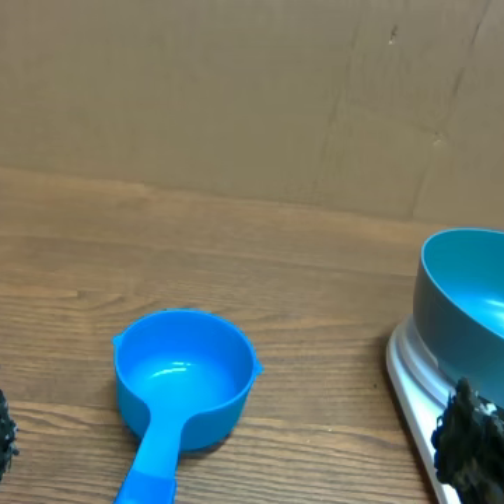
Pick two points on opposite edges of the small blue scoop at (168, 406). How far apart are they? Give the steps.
Actual size ≈ 7.2 cm
Opposite edges: (120, 407), (243, 406)
Size in pixels = √((243 - 120)² + (407 - 406)²) = 123 px
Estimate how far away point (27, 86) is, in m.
0.553
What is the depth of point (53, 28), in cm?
52.1
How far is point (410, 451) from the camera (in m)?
0.299
